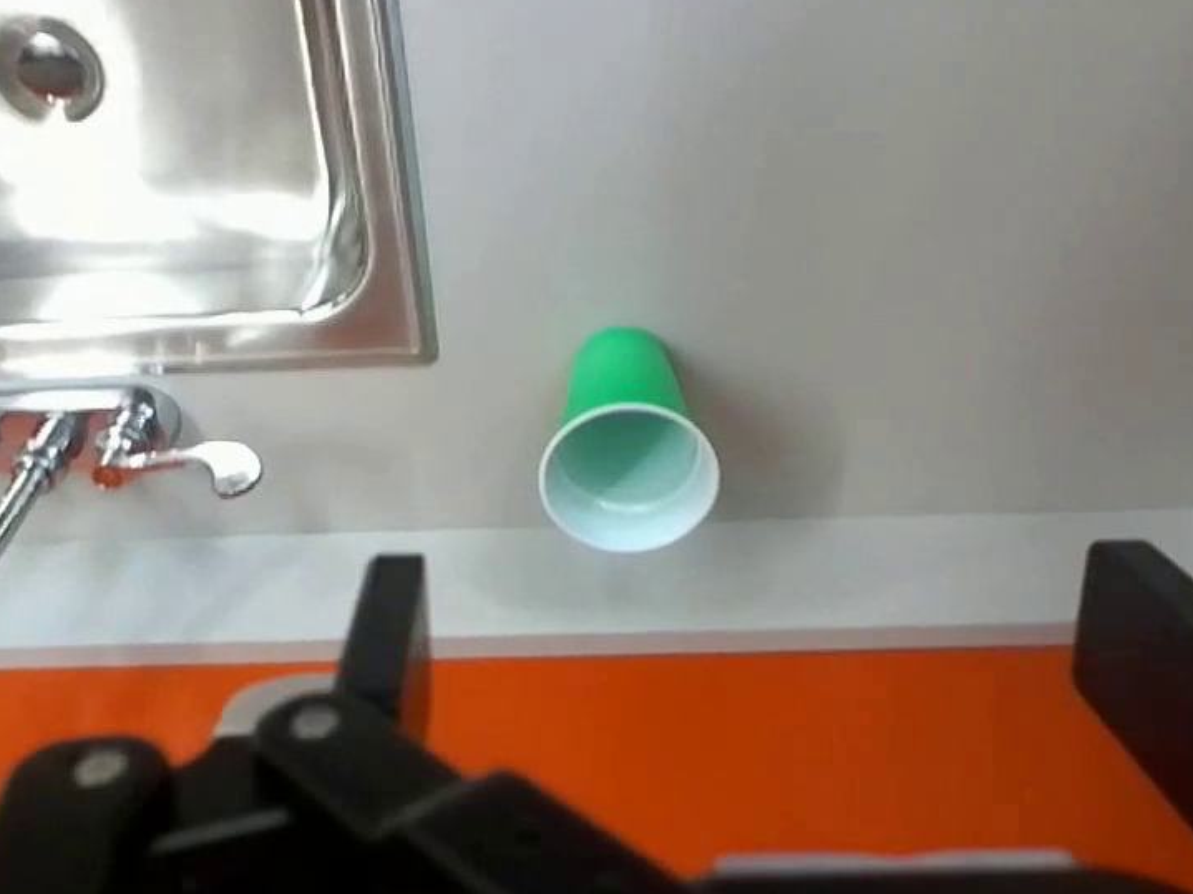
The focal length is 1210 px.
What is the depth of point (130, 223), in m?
0.77
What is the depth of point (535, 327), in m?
0.71
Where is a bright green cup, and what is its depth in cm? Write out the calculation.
Position in the image: (623, 375)
Edges: (573, 363), (662, 547)
Span in the image = √((662 - 573)² + (547 - 363)²) = 204 px
True span ≈ 11.6 cm
Depth = focal length × true span / span in the image = 1210 × 11.6 / 204 = 68.8 cm
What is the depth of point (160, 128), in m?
0.74
